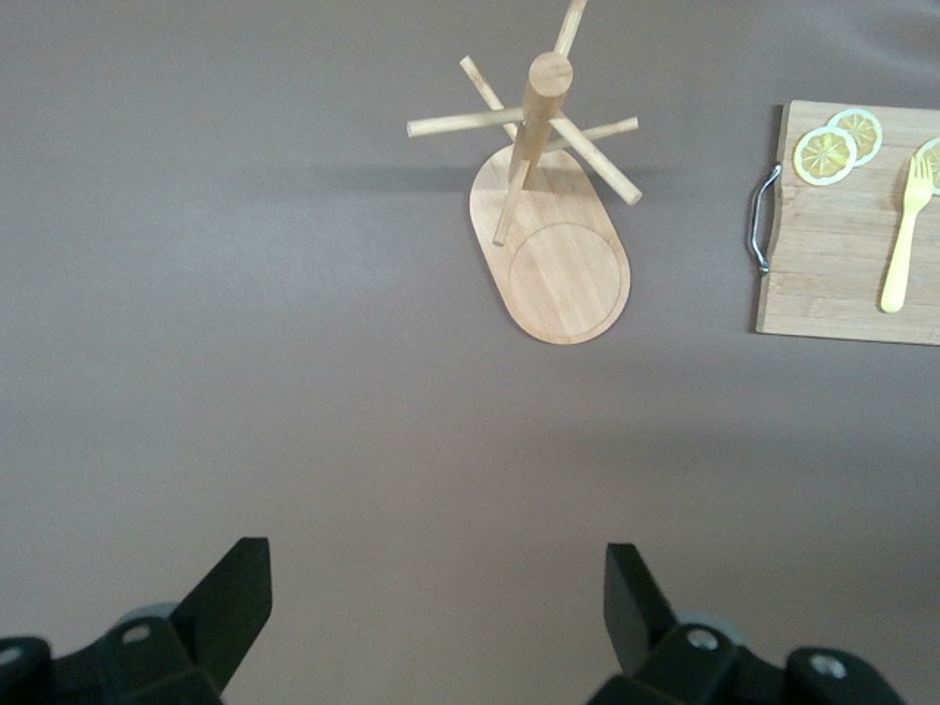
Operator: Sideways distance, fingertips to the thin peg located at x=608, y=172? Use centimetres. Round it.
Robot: Right: 9 centimetres
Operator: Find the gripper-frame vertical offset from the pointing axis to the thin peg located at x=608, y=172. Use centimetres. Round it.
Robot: Up: 16 centimetres
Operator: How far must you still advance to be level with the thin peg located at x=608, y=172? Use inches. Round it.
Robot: 7 inches
